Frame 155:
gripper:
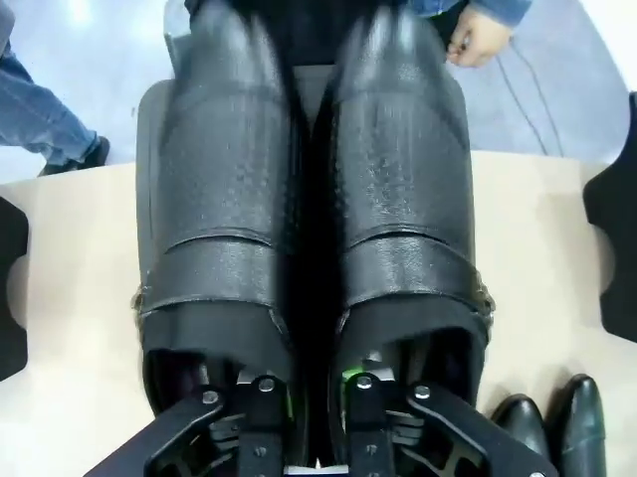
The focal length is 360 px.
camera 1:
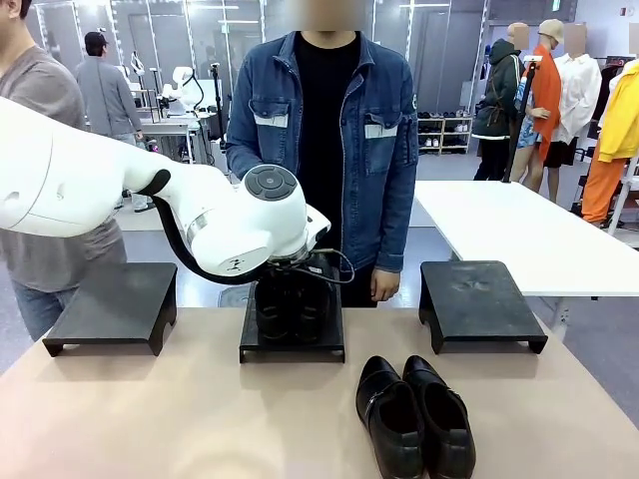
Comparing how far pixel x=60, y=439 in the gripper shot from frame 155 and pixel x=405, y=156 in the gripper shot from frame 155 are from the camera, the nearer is pixel x=405, y=156 in the gripper shot from frame 155.
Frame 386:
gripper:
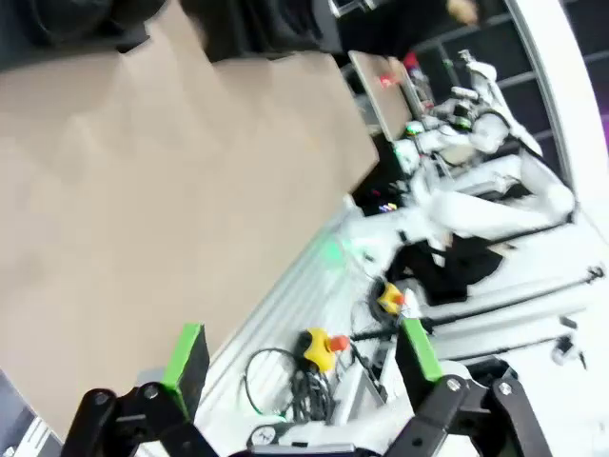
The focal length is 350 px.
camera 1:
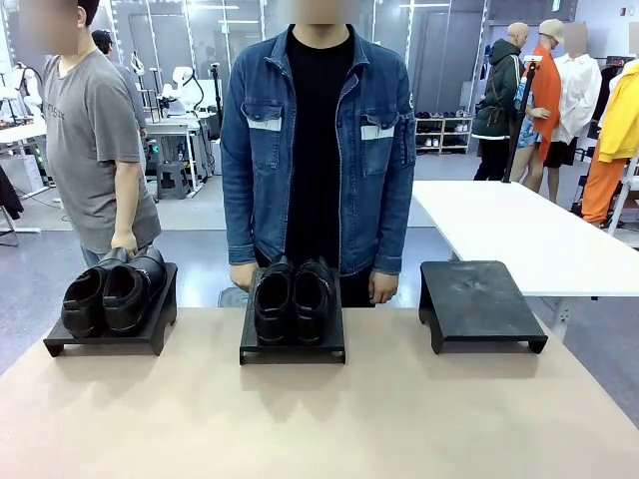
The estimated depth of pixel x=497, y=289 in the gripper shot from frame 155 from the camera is 305 millimetres.
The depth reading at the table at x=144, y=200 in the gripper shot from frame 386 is 364 millimetres.
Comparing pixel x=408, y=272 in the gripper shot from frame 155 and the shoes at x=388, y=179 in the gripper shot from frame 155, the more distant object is the shoes at x=388, y=179 in the gripper shot from frame 155.
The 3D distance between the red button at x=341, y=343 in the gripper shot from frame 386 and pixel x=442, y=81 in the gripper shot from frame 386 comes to 4629 millimetres.
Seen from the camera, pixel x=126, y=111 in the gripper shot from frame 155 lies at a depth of 1232 millimetres.
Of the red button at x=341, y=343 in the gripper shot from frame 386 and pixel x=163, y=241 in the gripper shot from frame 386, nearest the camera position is pixel x=163, y=241 in the gripper shot from frame 386.
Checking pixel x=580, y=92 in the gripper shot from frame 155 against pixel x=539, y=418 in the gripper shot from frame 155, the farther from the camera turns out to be pixel x=580, y=92 in the gripper shot from frame 155.
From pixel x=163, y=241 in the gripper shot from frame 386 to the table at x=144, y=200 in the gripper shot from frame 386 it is 52 millimetres.
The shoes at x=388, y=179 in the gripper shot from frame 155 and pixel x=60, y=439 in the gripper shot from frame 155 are 385 millimetres apart.
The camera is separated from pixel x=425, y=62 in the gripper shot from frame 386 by 4232 millimetres.
